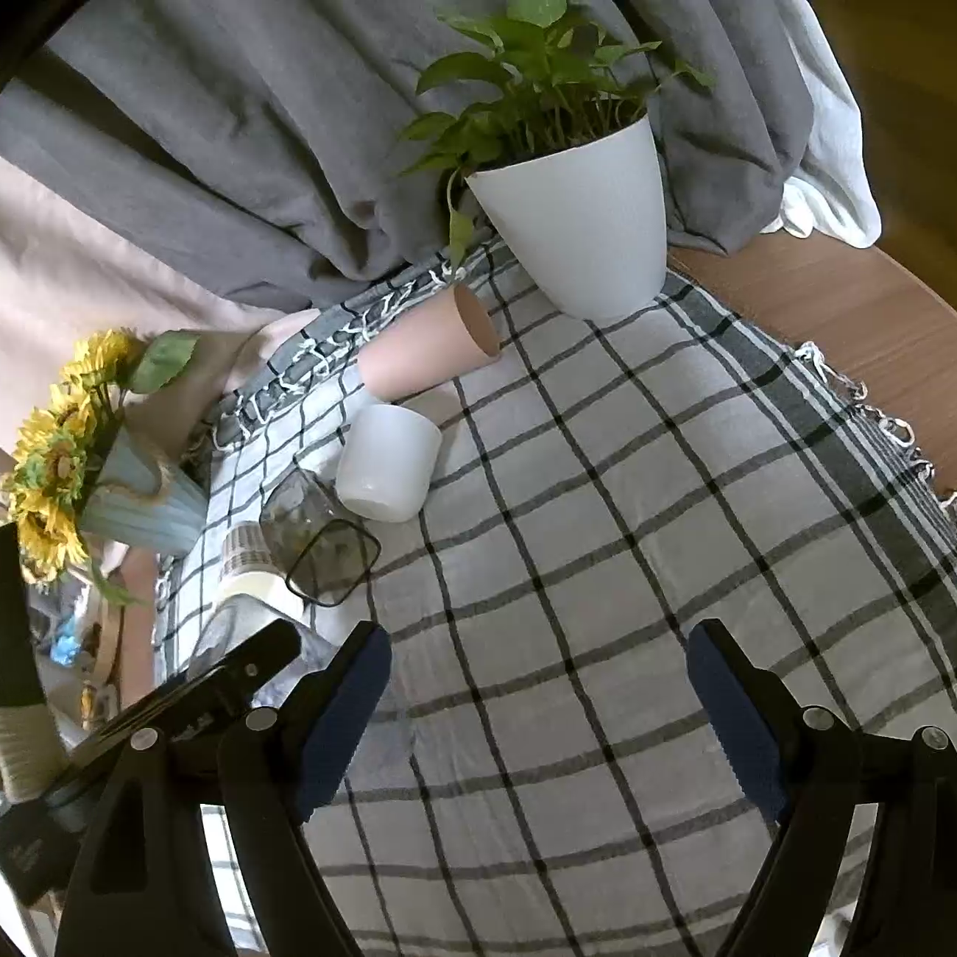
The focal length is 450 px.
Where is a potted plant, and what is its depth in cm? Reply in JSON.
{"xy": [558, 157], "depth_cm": 20.9}
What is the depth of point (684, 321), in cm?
30.9
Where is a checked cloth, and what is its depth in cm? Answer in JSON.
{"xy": [648, 473], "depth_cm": 26.5}
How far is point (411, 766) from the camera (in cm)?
23.1
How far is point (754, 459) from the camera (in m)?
0.242
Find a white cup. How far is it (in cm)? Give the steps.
Pixel: (390, 453)
Endpoints: (372, 519), (400, 406)
Span in the image = √((400 - 372)² + (519 - 406)²) = 116 px
Real span ≈ 7.8 cm
Depth = focal length · real span / span in the image = 450 · 7.8 / 116 = 30.3 cm
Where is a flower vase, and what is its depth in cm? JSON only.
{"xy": [145, 503], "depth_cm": 35.5}
